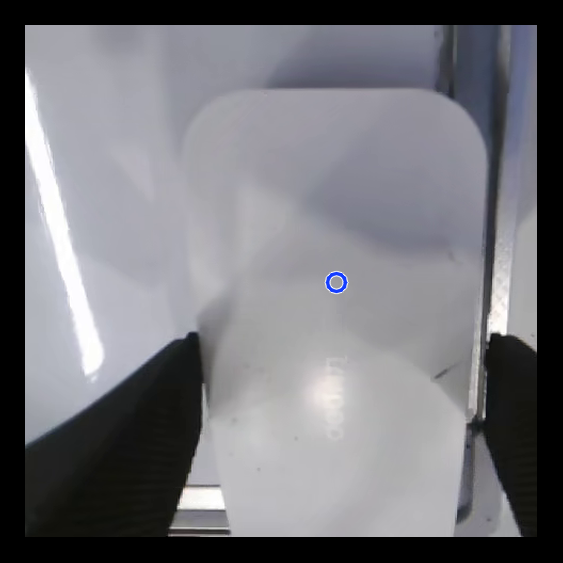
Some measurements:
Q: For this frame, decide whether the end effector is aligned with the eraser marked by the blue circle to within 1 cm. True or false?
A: False.
